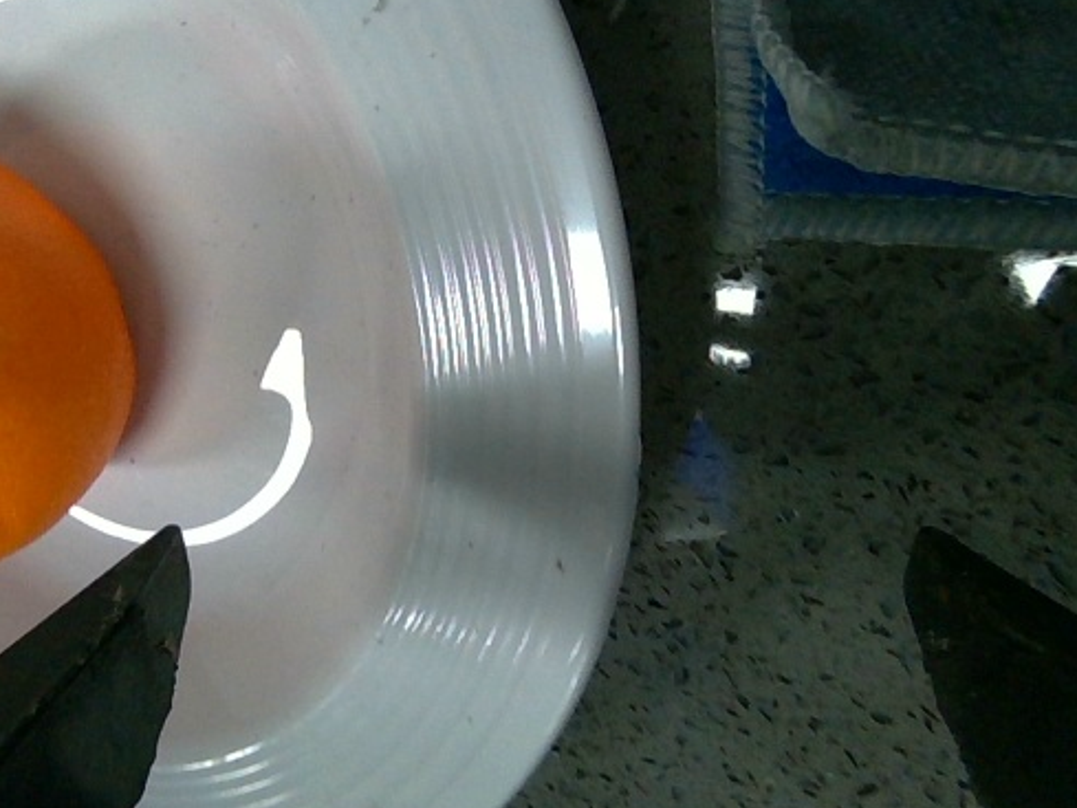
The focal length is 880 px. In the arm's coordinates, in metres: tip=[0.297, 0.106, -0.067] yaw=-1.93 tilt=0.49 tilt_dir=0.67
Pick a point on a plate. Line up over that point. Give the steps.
Plate: at (267, 42)
Going straight down, the gripper lands at: (545, 523)
Offset right in the image: about -0.049 m
Offset up in the image: about 0.056 m
Image right, in the arm's axes = (cos(yaw), sin(yaw)) = (cos(-1.93), sin(-1.93)) = (-0.352, -0.936)
Image up, in the arm's axes = (-sin(yaw), cos(yaw)) = (0.936, -0.352)
Move = offset right * image right + offset up * image up = -0.049 * (-0.352, -0.936) + 0.056 * (0.936, -0.352) = (0.070, 0.026) m
Goal = tip + move = (0.297, 0.106) + (0.070, 0.026) = (0.367, 0.132) m
Length of the move = sqrt(0.070^2 + 0.026^2) = 0.075 m
Lined up to begin with (within 0.02 m)? 0.075 >= 0.02, so no
